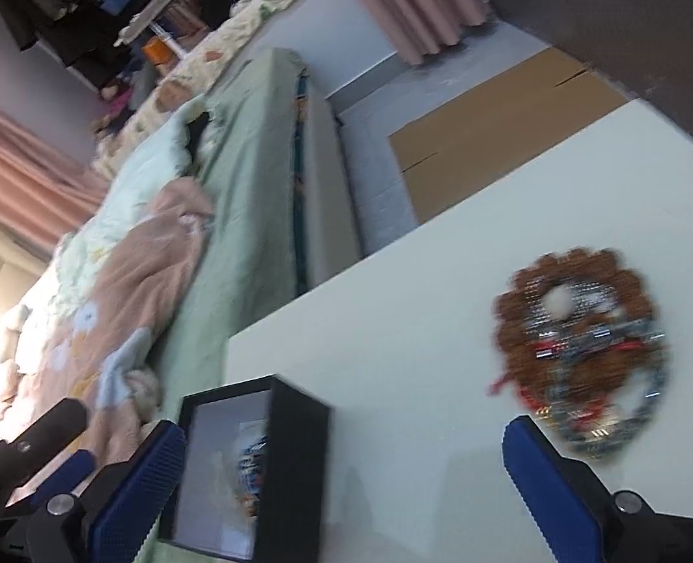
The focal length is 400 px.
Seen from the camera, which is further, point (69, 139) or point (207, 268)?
point (69, 139)

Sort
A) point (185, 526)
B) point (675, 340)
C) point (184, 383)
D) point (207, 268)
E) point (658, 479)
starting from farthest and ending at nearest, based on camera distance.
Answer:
point (207, 268)
point (184, 383)
point (185, 526)
point (675, 340)
point (658, 479)

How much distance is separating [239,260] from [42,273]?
7.261ft

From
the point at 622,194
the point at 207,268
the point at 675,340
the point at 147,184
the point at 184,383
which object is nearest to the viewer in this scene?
the point at 675,340

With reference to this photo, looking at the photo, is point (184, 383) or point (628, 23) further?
point (628, 23)

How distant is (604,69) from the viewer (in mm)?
809

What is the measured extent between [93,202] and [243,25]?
1.158 meters

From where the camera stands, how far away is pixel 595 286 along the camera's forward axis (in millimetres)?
191

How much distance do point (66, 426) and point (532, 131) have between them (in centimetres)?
109.5

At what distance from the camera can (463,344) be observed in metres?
0.237

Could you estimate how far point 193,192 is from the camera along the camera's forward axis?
2.154ft

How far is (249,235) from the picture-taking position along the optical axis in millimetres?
564

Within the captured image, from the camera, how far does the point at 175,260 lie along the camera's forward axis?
22.92 inches

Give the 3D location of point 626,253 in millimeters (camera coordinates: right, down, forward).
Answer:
(164, -19, 193)

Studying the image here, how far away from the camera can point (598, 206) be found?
0.219 meters

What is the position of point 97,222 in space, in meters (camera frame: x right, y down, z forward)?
(-0.681, -0.171, 0.940)

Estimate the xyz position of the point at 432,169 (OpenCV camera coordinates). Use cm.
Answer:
(24.1, -31.8, 108.7)

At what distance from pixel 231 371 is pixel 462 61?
146.2 cm

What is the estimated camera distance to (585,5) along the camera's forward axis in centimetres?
67.0

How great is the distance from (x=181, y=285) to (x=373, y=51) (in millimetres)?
1429

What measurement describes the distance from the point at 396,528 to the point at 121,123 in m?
2.418

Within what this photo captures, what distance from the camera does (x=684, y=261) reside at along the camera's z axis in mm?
164

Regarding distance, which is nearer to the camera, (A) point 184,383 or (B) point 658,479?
(B) point 658,479
